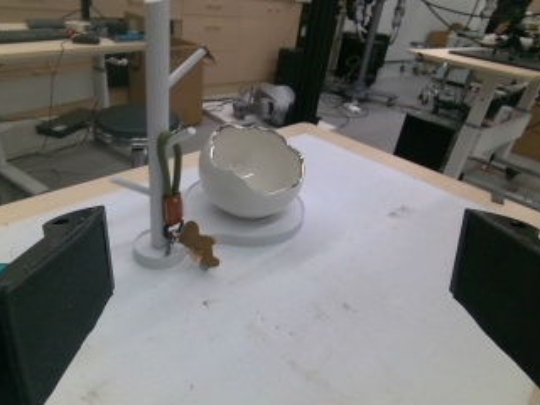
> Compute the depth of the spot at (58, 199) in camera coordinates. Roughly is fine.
0.49 m
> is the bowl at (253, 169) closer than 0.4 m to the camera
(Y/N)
N
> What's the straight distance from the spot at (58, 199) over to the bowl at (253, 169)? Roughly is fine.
0.27 m
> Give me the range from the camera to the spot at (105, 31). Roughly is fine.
1.66 m
